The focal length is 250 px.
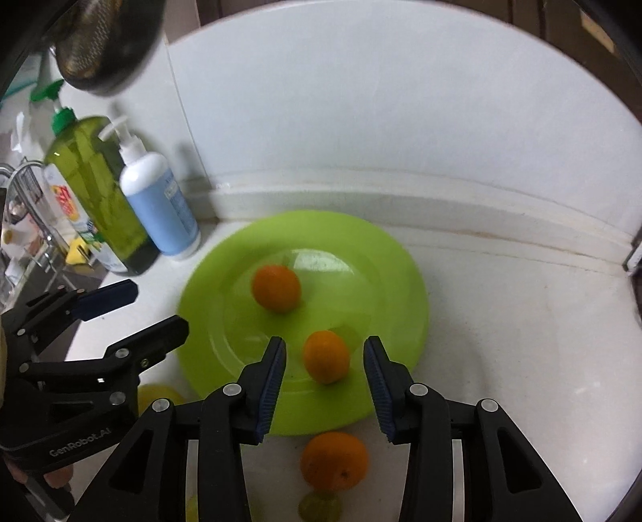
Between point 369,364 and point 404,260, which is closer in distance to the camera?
point 369,364

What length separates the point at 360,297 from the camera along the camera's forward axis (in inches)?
8.29

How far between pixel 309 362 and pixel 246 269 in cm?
12.5

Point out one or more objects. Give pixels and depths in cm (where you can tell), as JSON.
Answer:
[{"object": "green dish soap bottle", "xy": [100, 192]}, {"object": "small green fruit", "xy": [318, 507]}, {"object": "green plate", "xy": [384, 273], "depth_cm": 21.4}, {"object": "blue pump bottle", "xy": [159, 209], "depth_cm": 20.8}]

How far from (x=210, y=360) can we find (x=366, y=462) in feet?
0.456

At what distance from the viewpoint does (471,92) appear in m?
0.147

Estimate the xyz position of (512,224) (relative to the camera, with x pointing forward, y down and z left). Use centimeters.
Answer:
(22.8, -6.1, -22.4)

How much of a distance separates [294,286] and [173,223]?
15.8 centimetres

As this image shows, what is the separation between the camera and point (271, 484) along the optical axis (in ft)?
0.411

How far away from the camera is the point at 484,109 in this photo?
0.509 ft

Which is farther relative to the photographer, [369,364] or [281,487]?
[281,487]

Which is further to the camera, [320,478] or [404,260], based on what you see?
[404,260]

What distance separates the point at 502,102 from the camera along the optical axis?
14.2 centimetres

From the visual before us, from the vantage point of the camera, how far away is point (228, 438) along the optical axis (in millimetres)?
54

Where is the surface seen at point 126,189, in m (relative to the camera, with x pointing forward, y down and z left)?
(0.181, -0.088, 0.202)

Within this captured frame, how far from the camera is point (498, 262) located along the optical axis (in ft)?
0.747

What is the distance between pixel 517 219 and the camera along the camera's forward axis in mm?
221

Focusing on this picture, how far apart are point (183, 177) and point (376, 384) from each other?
333 millimetres
